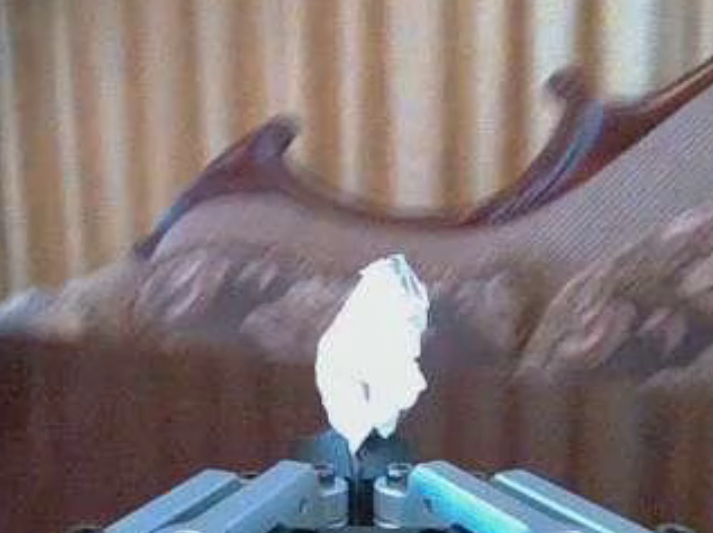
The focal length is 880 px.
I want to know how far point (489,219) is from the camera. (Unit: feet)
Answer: approximately 5.5 ft
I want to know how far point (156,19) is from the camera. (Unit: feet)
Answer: approximately 7.8 ft
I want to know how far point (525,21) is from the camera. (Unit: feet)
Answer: approximately 6.9 ft
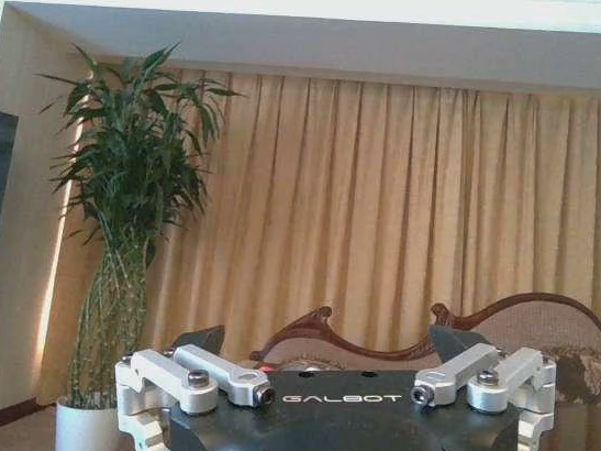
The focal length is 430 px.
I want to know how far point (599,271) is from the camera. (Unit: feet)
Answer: approximately 8.5 ft
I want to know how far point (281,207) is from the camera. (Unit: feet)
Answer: approximately 9.2 ft
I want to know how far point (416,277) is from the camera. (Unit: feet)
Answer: approximately 8.6 ft
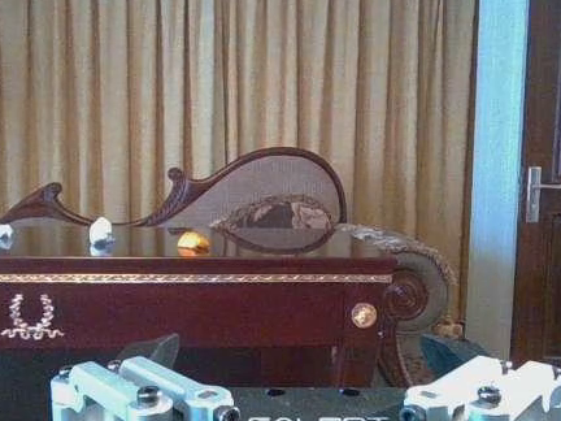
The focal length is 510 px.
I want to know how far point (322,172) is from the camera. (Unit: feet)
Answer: approximately 8.1 ft
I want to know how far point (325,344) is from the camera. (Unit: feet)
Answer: approximately 2.8 ft
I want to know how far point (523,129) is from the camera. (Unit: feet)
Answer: approximately 7.2 ft
